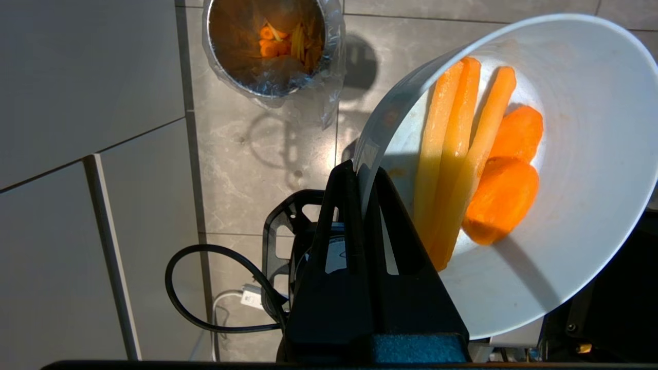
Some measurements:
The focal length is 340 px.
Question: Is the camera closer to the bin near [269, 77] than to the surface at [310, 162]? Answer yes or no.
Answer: Yes

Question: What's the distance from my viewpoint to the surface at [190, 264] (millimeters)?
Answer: ~857 millimeters

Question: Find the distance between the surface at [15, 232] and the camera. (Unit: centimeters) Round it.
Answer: ~35 centimeters

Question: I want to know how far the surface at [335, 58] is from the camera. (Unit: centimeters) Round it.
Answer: ~55 centimeters

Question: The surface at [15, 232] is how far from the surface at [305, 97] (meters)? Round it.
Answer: ~0.41 meters

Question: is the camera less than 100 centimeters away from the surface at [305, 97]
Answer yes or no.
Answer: Yes

